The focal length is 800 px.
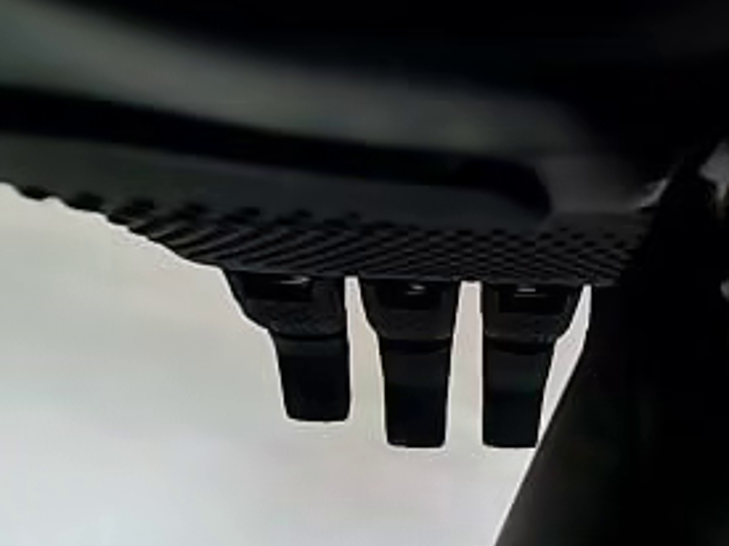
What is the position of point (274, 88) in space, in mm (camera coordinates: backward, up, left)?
(-66, 13, 6)

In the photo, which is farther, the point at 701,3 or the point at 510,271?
the point at 510,271

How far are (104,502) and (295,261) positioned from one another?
18.5 cm

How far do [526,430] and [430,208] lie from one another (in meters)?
0.102

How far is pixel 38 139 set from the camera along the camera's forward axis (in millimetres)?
70

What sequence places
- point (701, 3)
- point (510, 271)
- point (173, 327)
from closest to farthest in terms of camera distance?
1. point (701, 3)
2. point (510, 271)
3. point (173, 327)

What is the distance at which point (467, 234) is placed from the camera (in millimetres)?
82

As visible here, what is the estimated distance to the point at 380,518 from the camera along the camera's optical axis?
234 mm

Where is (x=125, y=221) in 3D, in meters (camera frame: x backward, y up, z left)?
(-0.084, 0.004, 0.022)

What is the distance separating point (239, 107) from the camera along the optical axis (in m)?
0.068

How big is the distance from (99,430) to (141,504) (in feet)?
0.084

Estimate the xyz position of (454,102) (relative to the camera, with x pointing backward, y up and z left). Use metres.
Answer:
(-0.065, 0.013, -0.007)

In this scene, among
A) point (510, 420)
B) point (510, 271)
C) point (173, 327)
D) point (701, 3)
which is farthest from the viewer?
point (173, 327)

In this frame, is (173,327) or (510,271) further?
(173,327)

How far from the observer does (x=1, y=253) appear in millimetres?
267

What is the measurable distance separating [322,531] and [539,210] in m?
0.184

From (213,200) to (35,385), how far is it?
20.2cm

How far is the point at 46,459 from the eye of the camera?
252 mm

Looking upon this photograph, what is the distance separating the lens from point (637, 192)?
70mm

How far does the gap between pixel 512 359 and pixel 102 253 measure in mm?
157

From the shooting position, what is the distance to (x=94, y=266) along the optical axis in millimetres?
263

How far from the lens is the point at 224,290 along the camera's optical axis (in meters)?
0.255
